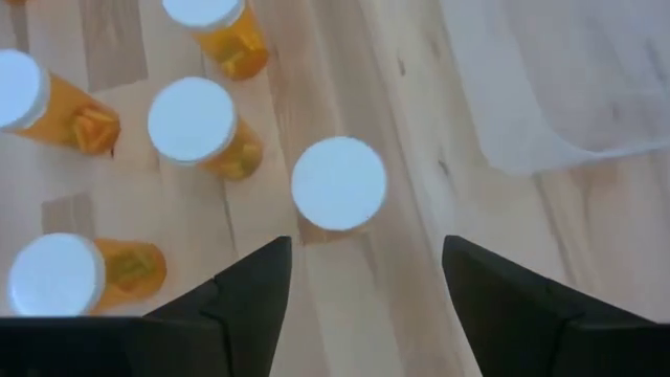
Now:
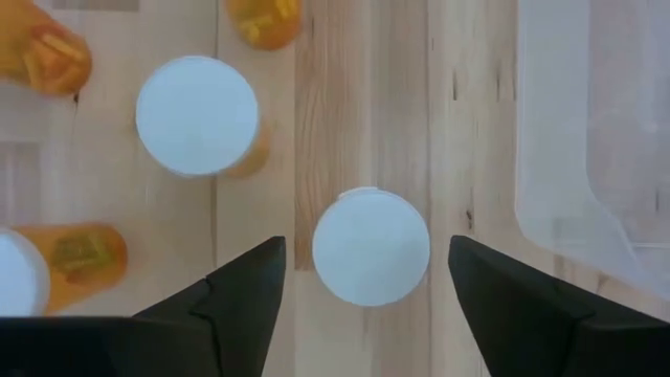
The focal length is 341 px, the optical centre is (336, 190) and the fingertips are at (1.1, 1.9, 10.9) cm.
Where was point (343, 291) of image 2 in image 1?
[325, 218]
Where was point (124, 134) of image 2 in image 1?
[149, 169]
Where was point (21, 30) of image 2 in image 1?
[67, 111]
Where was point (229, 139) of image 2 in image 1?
[213, 129]
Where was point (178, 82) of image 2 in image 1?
[175, 98]
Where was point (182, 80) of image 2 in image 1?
[178, 96]
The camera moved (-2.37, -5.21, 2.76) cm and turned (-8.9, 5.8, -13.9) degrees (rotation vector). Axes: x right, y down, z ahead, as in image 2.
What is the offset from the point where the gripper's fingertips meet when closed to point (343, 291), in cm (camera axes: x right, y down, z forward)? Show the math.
Match in image 1: (325, 218)
Lens distortion: small
Without the rotation = (325, 218) rotated by (8.9, -5.8, 13.9) degrees = (290, 158)
Parallax in y = 158 - 291 = -133 px
Pixels from centre = 158 - 190 = -32 px
Depth = (focal length * move down - pixels from centre * move ahead) / parallax = (341 * (-5.21) - (-32) * 2.76) / (-133) = (-1776.61 - (-88.32)) / (-133) = -1688.29 / (-133) = 12.7 cm
Right of the camera = (x - centre x) * depth / focal length = (343 - 336) * 12.7 / 341 = 0.3 cm
Down from the camera = (y - centre y) * depth / focal length = (291 - 190) * 12.7 / 341 = 3.8 cm
From the fingertips = (right, down, depth) - fingertips = (0.3, 3.8, 12.7) - (1.1, 1.9, 10.9) = (-0.8, 1.9, 1.8) cm
Between the fingers? no
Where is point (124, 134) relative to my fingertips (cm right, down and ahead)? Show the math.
Match in image 1: (149, 169)
Lens distortion: small
Without the rotation = (149, 169) rotated by (8.9, -5.8, 13.9) degrees = (113, 58)
Parallax in y = 58 - 134 = -76 px
Pixels from centre = 58 - 190 = -132 px
Depth = (focal length * move down - pixels from centre * move ahead) / parallax = (341 * (-5.21) - (-132) * 2.76) / (-76) = (-1776.61 - (-364.32)) / (-76) = -1412.29 / (-76) = 18.6 cm
Right of the camera: about -11.7 cm
Down from the camera: about -3.1 cm
From the fingertips = (right, down, depth) - fingertips = (-11.7, -3.1, 18.6) - (1.1, 1.9, 10.9) = (-12.8, -5.0, 7.7) cm
Between the fingers? no
